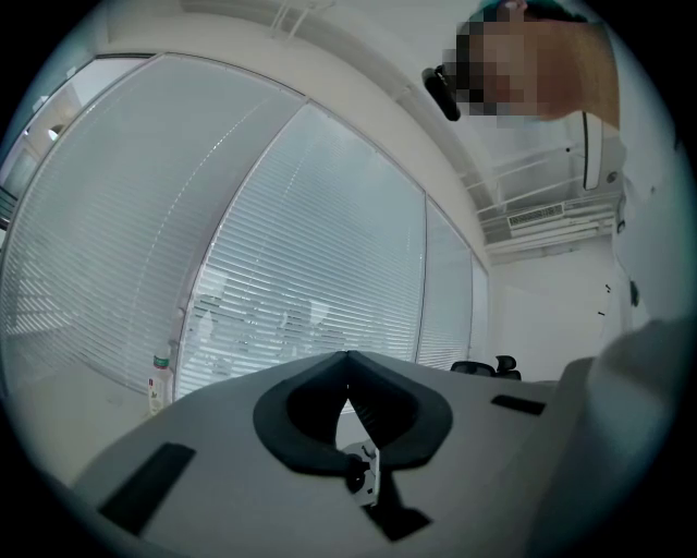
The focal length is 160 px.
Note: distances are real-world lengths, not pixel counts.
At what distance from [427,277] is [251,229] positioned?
3.630ft

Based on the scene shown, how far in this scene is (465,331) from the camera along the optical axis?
158.8 centimetres

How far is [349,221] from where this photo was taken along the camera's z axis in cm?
76.0

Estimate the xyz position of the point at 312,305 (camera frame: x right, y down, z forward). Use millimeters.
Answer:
(-139, 105, 607)

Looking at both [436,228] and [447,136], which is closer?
[436,228]

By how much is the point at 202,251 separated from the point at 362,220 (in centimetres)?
69.3

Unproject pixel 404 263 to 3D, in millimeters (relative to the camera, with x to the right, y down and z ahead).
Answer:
(343, -92, 979)

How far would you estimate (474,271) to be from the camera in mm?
2039

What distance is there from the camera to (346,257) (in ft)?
2.390

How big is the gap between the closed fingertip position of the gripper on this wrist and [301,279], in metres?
0.520

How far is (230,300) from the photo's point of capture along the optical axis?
0.444 meters

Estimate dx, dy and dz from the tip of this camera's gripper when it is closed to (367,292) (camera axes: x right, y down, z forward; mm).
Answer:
(81, 16, 663)

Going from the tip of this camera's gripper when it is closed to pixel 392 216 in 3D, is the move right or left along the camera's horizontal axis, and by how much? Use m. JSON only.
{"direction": "right", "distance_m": 0.264}

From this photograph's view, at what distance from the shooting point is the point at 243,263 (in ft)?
1.575

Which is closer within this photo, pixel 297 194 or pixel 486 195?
pixel 297 194

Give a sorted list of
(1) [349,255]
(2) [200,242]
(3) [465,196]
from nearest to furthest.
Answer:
(2) [200,242] → (1) [349,255] → (3) [465,196]

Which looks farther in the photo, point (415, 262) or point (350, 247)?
point (415, 262)

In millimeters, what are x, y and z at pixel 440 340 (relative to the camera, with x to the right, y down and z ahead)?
(733, 501, 1169)

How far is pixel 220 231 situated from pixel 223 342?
35.2 cm

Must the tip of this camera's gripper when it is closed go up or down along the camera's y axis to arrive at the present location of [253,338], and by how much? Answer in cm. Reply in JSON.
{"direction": "down", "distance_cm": 14.2}

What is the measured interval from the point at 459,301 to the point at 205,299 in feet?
6.294

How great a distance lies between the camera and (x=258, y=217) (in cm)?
52.0

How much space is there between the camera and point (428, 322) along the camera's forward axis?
1069 mm

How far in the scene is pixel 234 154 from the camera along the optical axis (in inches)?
18.35

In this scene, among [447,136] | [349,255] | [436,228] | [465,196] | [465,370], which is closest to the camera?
[349,255]

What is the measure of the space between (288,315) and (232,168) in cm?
58.5

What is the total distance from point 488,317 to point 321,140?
3.808 m
